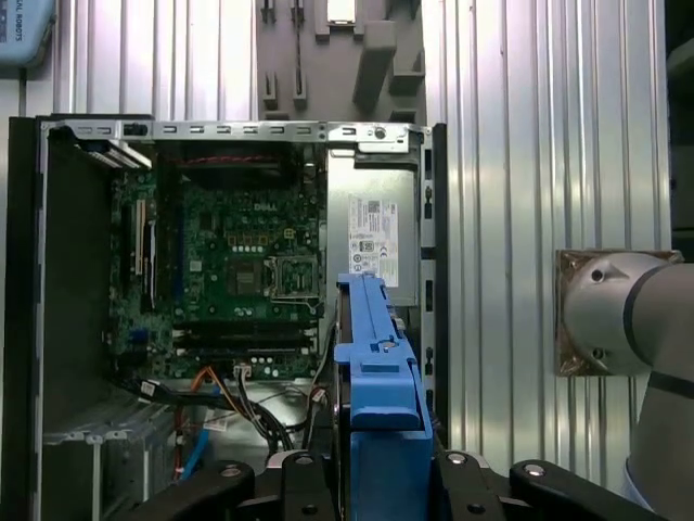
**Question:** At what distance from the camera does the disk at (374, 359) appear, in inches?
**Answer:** 5.1 in.

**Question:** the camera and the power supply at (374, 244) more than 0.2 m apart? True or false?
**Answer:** True.

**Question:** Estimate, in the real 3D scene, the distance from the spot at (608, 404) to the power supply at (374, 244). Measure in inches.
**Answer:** 15.8 in.

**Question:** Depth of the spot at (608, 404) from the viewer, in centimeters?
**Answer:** 54.0 cm.

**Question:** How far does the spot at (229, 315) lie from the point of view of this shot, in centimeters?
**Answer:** 50.3 cm.

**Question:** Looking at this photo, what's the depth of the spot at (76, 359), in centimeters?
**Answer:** 41.0 cm.

